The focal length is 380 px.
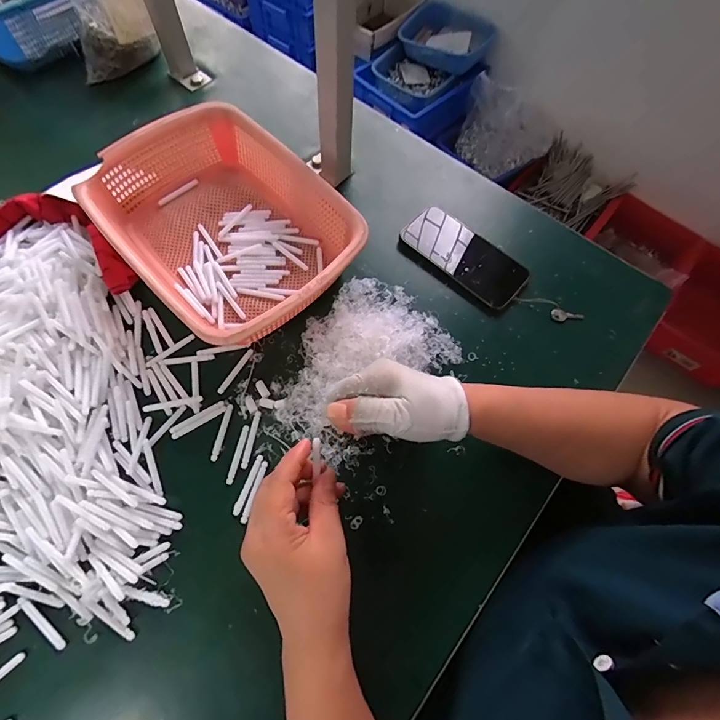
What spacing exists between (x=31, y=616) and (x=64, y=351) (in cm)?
24.2

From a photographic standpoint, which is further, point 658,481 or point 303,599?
point 658,481

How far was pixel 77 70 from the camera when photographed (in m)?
0.60

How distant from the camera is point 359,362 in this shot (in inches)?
15.81

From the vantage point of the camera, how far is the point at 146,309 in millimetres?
443

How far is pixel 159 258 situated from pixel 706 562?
0.56 meters

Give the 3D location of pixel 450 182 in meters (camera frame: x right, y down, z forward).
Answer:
(0.124, -0.242, 0.522)

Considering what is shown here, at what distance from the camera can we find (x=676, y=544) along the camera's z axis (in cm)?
24.4

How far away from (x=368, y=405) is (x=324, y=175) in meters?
0.37

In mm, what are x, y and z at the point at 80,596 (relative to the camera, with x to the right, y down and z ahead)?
(-241, 205, 332)

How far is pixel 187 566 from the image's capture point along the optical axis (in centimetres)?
35.0

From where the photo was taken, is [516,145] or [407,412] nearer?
[407,412]

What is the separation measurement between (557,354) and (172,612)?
467 mm

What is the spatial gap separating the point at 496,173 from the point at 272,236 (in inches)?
41.89

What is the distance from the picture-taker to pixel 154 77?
23.32 inches

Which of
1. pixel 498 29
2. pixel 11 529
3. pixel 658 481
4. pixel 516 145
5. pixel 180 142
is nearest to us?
pixel 658 481

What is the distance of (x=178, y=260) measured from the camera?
0.47 m

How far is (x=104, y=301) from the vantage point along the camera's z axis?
1.424 feet

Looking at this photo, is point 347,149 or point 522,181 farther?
point 522,181

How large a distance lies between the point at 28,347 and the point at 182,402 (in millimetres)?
165

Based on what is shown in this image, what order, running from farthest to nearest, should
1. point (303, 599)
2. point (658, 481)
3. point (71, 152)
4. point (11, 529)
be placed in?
point (71, 152) → point (11, 529) → point (658, 481) → point (303, 599)

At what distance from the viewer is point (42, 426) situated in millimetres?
374

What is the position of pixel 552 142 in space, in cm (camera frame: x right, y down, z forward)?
(60.8, -68.8, 121.3)
